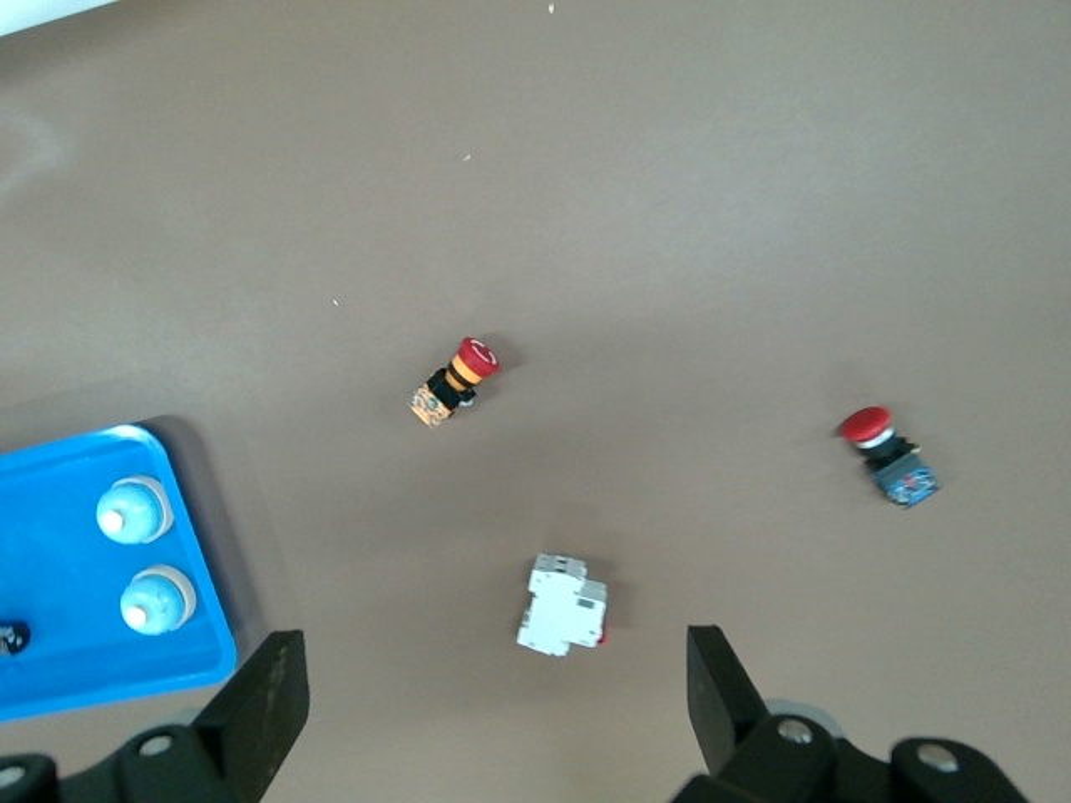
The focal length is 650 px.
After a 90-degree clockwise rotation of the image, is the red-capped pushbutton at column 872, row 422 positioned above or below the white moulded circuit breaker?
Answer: Below.
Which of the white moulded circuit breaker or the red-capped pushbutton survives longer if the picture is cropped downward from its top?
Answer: The white moulded circuit breaker.
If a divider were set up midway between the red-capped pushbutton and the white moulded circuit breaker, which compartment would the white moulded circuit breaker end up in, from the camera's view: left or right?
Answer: Left.
